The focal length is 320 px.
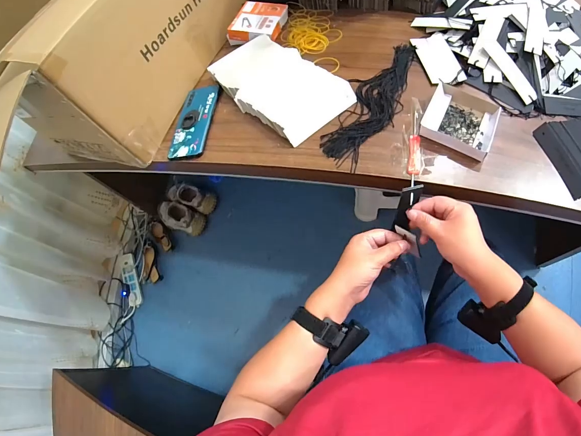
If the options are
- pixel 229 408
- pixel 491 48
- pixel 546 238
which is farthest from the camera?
pixel 546 238

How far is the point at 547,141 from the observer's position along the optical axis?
36.1 cm

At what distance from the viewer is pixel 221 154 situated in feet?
1.623

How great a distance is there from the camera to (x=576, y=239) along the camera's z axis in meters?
0.863

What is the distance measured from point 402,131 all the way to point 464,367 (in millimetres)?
334

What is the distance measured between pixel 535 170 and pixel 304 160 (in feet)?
1.162

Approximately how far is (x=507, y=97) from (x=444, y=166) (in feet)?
0.642

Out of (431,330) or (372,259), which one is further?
(431,330)

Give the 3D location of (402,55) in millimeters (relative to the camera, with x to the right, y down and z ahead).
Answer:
(185, -291, 477)

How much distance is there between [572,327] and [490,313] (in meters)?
0.115

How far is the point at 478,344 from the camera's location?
44.0 centimetres

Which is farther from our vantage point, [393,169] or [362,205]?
[362,205]

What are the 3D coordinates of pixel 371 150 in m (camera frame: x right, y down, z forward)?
(0.114, -0.098, 0.433)

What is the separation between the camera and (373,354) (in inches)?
18.70

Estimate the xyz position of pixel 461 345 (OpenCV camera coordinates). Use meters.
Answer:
(0.295, 0.225, 0.458)

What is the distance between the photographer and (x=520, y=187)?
35.7 cm

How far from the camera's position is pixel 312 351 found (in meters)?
0.376

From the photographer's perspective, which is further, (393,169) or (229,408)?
(393,169)

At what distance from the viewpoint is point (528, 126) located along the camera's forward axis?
38.9cm

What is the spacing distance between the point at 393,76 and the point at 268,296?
923 millimetres

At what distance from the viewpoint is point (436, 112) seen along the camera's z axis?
0.413 m

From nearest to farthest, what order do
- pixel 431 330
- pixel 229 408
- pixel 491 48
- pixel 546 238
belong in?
pixel 229 408 → pixel 491 48 → pixel 431 330 → pixel 546 238

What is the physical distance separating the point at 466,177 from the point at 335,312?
10.18 inches
